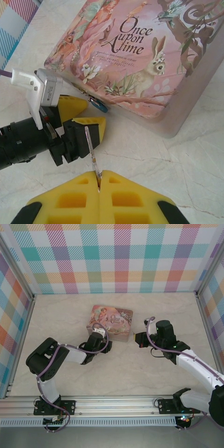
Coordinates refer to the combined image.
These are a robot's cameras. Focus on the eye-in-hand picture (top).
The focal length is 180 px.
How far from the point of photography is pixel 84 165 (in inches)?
12.10

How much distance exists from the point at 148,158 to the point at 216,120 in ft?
0.322

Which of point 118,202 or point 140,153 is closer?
point 118,202

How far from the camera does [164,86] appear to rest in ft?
0.638

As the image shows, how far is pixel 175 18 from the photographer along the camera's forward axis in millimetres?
223

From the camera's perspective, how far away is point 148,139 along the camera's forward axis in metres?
0.273

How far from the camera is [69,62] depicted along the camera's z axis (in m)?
0.292

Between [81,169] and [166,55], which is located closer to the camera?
[166,55]

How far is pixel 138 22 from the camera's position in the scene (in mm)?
250

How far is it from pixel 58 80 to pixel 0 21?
2.003ft

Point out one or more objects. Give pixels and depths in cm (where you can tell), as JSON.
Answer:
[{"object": "key", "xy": [92, 151]}, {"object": "worktop", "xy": [210, 154], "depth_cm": 22.9}]

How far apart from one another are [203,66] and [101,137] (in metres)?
0.162

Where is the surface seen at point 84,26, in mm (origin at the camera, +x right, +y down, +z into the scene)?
(-47, -146, 310)

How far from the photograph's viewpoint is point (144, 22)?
24.5 cm

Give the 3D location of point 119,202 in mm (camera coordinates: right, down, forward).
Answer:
(3, 36, 74)

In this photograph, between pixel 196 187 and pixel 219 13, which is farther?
pixel 196 187

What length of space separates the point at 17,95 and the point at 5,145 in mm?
319

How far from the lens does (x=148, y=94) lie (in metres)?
0.201
